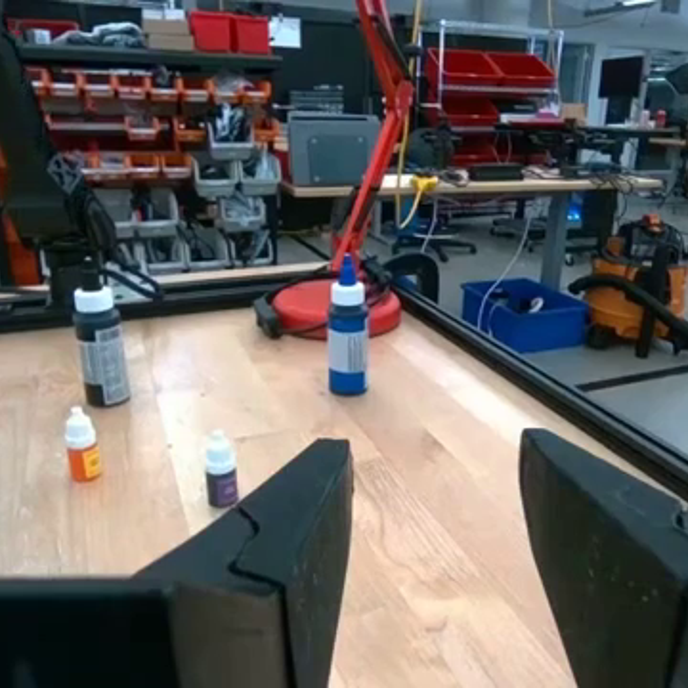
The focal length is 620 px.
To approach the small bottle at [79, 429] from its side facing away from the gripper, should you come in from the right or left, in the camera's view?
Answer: left
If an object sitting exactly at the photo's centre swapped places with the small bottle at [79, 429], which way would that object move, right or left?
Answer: left
